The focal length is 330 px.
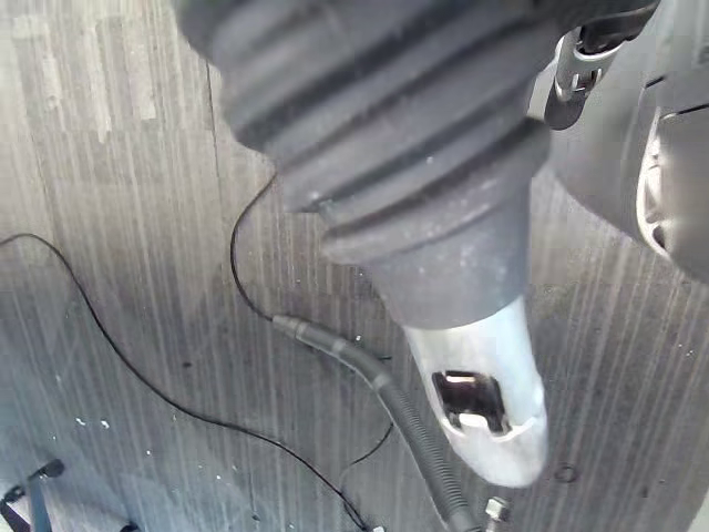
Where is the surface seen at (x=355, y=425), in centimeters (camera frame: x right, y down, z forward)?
(2.3, 35.3, 81.7)

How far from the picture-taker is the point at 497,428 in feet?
0.28

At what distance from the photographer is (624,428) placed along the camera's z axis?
26.76 inches

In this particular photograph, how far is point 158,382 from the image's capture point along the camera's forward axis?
0.90 metres

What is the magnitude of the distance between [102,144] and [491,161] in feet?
2.85

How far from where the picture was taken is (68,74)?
664 millimetres

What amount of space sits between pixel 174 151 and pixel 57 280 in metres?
0.50

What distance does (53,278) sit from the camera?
0.85 metres

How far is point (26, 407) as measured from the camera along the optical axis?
1.05 meters

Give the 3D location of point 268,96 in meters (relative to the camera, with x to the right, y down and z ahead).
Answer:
(-0.015, -0.036, 0.066)

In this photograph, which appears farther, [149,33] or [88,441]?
[88,441]

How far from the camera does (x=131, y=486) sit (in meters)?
1.07

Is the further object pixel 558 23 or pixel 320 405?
pixel 320 405

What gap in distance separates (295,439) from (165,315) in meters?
0.45

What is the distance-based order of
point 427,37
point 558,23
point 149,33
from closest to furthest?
point 427,37
point 558,23
point 149,33

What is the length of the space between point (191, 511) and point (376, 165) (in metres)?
1.34

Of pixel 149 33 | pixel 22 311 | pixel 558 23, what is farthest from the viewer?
pixel 22 311

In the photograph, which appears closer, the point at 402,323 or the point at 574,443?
the point at 402,323

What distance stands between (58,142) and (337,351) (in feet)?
2.45

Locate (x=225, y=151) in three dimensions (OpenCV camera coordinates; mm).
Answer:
(-232, -248, 651)

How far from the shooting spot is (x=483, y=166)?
6.4 cm

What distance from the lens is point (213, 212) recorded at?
27.56 inches

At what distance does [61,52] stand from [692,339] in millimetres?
1318
